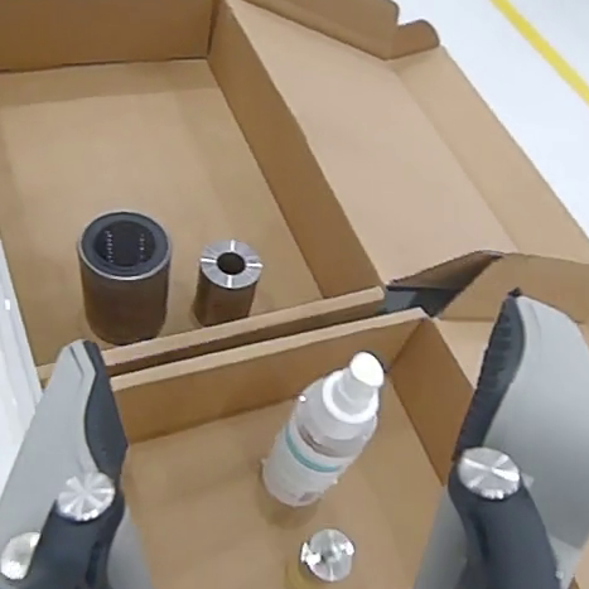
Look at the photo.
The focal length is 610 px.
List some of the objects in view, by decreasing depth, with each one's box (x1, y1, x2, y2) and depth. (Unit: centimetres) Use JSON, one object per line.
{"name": "small silver metal cylinder", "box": [193, 240, 264, 327], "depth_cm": 38.6}
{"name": "black metal cylinder", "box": [78, 212, 170, 344], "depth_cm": 35.9}
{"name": "white plastic bottle", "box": [262, 352, 385, 507], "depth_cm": 27.1}

